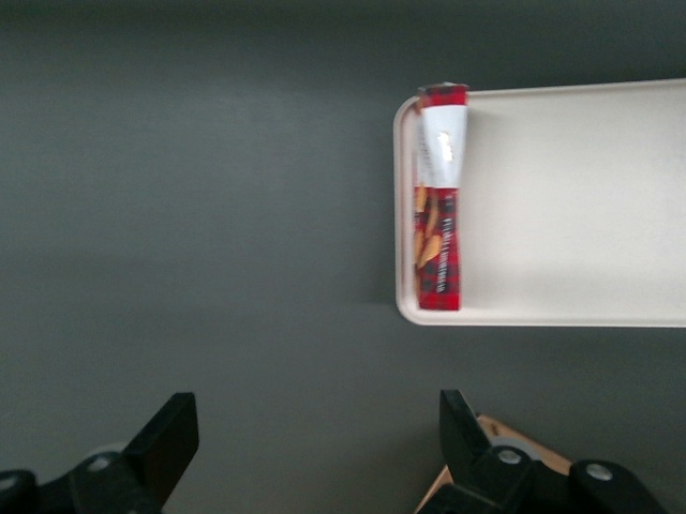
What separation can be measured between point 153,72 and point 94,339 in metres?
0.368

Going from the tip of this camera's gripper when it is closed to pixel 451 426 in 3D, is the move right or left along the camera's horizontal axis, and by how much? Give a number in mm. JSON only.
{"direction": "right", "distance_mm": 45}

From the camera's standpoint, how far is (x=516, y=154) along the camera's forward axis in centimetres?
46.1

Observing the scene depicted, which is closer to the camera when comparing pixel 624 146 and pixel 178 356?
pixel 624 146

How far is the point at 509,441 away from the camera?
500mm

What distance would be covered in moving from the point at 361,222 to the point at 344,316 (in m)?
0.121

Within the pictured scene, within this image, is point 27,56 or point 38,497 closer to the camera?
point 38,497

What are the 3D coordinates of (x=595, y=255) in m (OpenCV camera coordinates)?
(0.283, -0.008, 0.468)

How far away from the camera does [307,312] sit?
1.738 ft

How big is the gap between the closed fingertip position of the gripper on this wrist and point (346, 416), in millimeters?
414

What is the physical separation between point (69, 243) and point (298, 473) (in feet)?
1.455

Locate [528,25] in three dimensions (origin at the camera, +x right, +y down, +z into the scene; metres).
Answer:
(0.194, -0.252, 0.438)

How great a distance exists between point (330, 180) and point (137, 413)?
1.416ft

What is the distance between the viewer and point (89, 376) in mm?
591

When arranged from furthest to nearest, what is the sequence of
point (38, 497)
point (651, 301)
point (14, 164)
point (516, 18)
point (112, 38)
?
point (14, 164), point (112, 38), point (651, 301), point (516, 18), point (38, 497)

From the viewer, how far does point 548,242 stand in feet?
1.552

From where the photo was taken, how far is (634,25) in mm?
425

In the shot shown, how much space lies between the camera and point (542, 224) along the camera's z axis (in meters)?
0.470

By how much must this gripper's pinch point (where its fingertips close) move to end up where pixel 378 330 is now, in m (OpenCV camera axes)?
(0.053, 0.033, 0.358)

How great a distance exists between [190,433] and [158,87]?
0.485 metres

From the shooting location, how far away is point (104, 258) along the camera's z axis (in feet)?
1.818

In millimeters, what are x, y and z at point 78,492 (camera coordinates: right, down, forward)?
(-60, 52, 93)

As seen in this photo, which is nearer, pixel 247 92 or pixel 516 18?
pixel 516 18

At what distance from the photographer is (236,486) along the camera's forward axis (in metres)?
0.591

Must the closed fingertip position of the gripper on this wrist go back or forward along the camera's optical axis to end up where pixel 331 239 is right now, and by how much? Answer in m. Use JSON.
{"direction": "forward", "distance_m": 0.345}

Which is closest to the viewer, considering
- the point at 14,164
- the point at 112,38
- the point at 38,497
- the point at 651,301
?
the point at 38,497

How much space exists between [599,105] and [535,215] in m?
0.131
